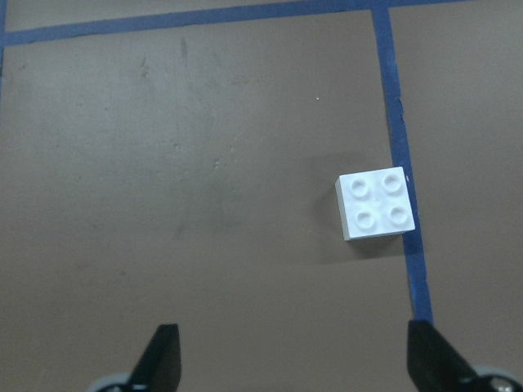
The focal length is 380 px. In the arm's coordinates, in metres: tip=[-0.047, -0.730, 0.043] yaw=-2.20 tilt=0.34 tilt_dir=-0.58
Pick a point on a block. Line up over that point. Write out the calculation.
Block: pixel (373, 198)
Where the gripper would land: (288, 324)
Gap right in the picture ~ 0.043 m
Gap up in the picture ~ 0.061 m
Picture right, in the arm's axes = (cos(yaw), sin(yaw)) = (cos(-2.20), sin(-2.20)) = (-0.589, -0.808)
Picture up, in the arm's axes = (-sin(yaw), cos(yaw)) = (0.808, -0.589)
Move = gap right * picture right + gap up * picture up = 0.043 * (-0.589, -0.808) + 0.061 * (0.808, -0.589) = (0.024, -0.071) m
New position = tip + move = (-0.047, -0.730) + (0.024, -0.071) = (-0.023, -0.801) m
Length of the move = sqrt(0.024**2 + (-0.071)**2) = 0.075 m
Lined up before moving (within 0.02 m)? 0.075 >= 0.02, so no
